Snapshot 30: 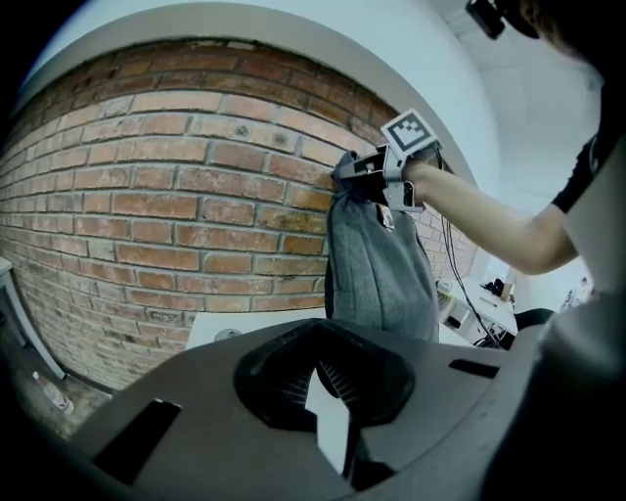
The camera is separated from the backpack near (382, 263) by 25.5cm.
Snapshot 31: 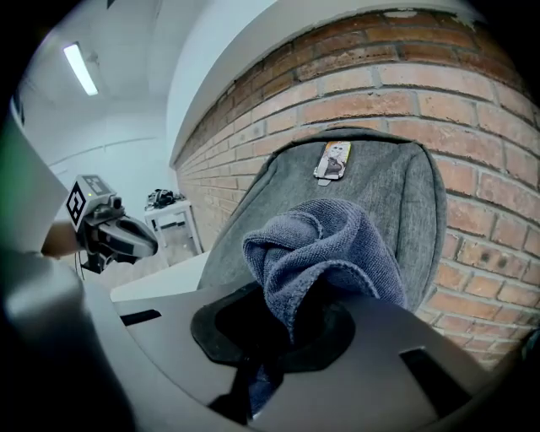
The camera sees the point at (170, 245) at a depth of 180.6cm.
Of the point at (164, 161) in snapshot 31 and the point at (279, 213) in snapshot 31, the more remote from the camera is the point at (164, 161) in snapshot 31.
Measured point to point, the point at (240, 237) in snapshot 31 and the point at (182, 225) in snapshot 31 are 324.8cm apart.
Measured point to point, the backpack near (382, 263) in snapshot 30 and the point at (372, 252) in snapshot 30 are 2.8cm apart.
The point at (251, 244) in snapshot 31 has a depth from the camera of 9.3cm.
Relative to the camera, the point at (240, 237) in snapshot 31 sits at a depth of 17.5cm.
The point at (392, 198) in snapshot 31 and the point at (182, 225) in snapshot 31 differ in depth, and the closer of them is the point at (392, 198) in snapshot 31.
